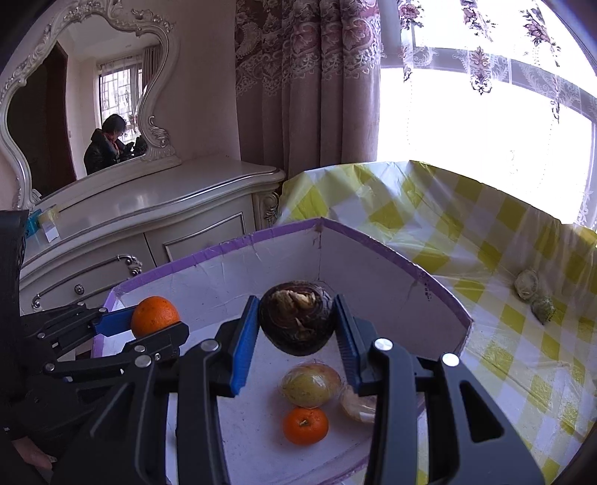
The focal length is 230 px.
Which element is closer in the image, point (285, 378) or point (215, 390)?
point (215, 390)

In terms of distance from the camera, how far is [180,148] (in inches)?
29.13

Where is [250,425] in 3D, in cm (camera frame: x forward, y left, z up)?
(18.6, 5.0, -19.0)

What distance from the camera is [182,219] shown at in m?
0.433

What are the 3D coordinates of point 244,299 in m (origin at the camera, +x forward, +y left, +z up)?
(0.321, 0.077, -0.077)

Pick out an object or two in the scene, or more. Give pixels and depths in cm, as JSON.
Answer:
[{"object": "dark brown fruit", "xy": [297, 317], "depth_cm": 10.5}]

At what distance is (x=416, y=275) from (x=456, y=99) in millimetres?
472

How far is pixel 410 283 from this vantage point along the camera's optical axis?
0.228 meters

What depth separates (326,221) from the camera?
311 mm

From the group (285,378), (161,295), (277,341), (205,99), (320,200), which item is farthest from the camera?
(205,99)

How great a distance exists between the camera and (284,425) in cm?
16.8

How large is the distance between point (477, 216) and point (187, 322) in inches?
22.35

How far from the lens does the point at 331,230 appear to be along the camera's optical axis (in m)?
0.311

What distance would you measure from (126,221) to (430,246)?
587mm

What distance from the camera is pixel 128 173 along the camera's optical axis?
63.5cm

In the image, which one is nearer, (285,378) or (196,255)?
(285,378)

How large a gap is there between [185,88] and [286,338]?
91.7 centimetres

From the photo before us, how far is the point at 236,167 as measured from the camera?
60.1cm
